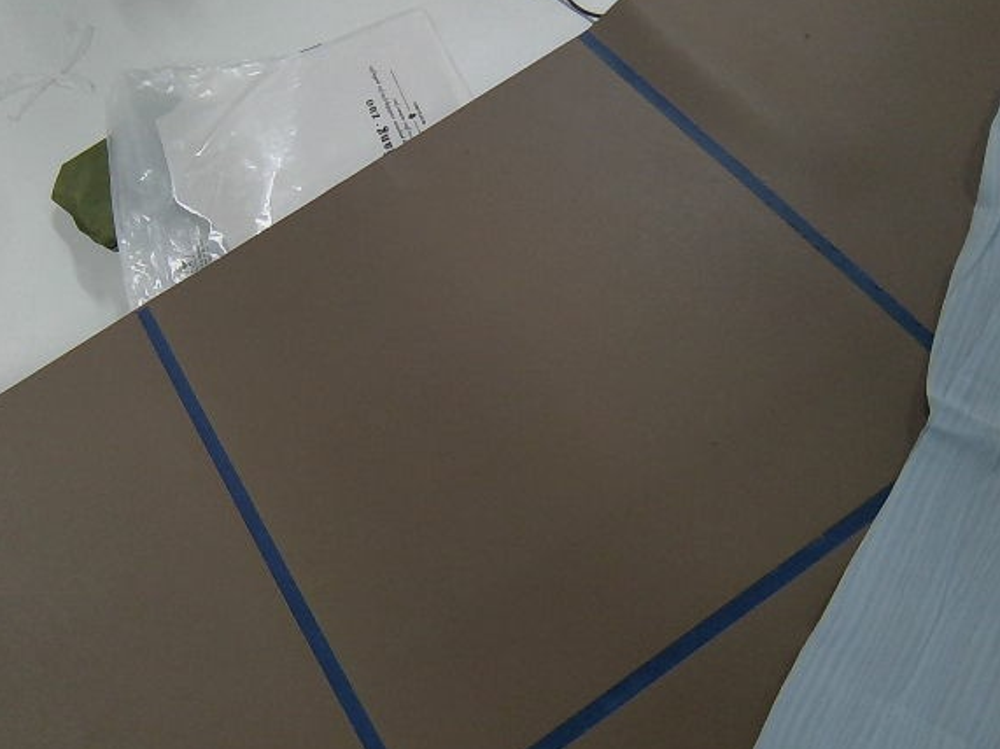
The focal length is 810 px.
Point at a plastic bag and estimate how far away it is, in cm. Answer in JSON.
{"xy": [221, 149], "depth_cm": 77.3}
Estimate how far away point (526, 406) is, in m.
0.52
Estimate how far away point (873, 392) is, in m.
0.48
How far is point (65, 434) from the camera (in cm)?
56.2
